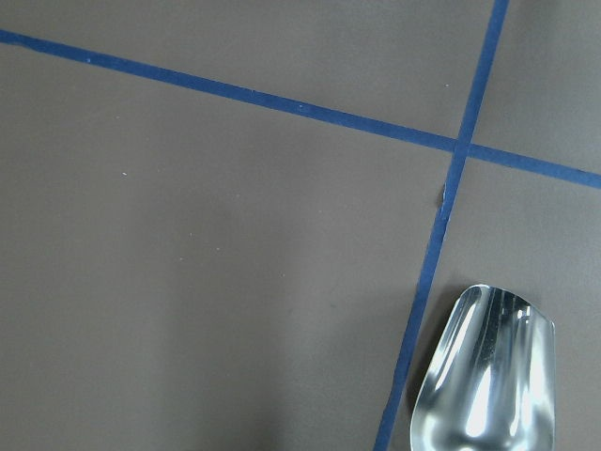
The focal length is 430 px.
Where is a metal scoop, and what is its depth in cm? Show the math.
Pixel: (484, 377)
Endpoints: (427, 367), (554, 367)
Apparent span = 554 − 427 = 127 px
True span ≈ 9.1 cm
Distance from the camera = focal length × true span / apparent span = 430 × 9.1 / 127 = 30.8 cm
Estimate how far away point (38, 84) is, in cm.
33.2
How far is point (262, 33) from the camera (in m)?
0.323
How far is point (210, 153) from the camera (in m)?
0.329
